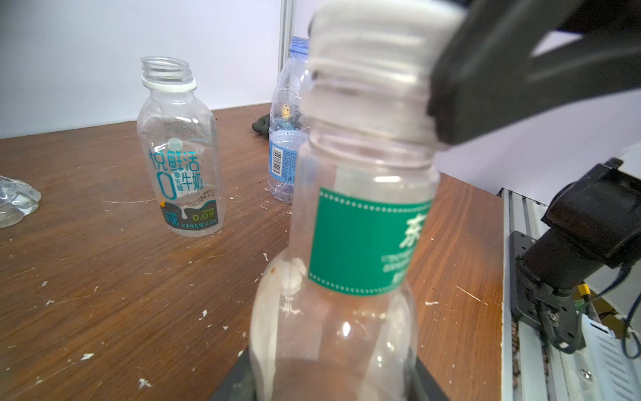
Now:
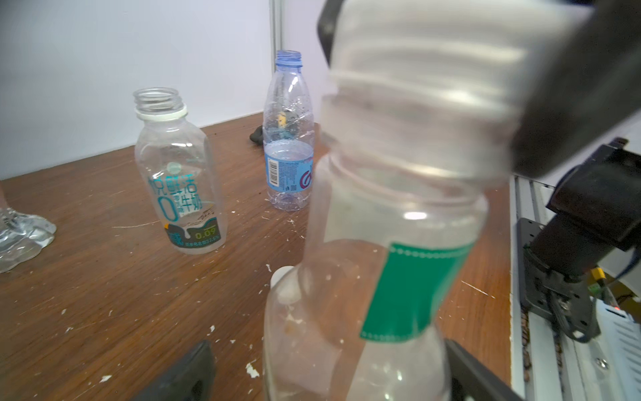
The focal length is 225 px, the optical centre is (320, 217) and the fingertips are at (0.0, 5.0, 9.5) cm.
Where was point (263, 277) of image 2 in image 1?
[259, 266]
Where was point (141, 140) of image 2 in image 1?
[144, 110]
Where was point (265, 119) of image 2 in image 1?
[274, 106]
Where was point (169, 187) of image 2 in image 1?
[170, 163]
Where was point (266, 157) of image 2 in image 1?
[271, 145]
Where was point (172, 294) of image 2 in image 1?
[164, 275]
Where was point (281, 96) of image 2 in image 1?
[292, 84]
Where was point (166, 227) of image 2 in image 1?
[162, 204]
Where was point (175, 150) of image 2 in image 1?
[180, 125]
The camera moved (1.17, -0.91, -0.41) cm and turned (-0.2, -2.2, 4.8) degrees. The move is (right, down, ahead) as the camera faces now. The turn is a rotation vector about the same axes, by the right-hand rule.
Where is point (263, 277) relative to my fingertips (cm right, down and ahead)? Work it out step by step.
In image 1: (259, 266)
Lens distortion: small
Without the rotation = (259, 266) rotated by (0.2, 2.2, -4.8) degrees = (272, 269)
Parallax in x = 272 - 263 = 9 px, too small to triangulate
Estimated depth ≈ 25.9 cm
Right of the camera ≈ -6.6 cm
Down from the camera ≈ 6.4 cm
Offset = (right, down, depth) - fingertips = (-6.6, 6.4, 25.9) - (0.0, 5.0, 9.5) = (-6.6, 1.4, 16.4) cm
Between the fingers? no
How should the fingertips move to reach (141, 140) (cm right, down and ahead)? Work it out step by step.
In image 1: (144, 110)
Lens distortion: small, but non-square pixels can throw off triangulation
Estimated depth ≈ 20.6 cm
Right of the camera ≈ -16.5 cm
Down from the camera ≈ -6.7 cm
Offset = (right, down, depth) - fingertips = (-16.5, -6.7, 20.6) - (0.0, 5.0, 9.5) = (-16.5, -11.7, 11.1) cm
Between the fingers? no
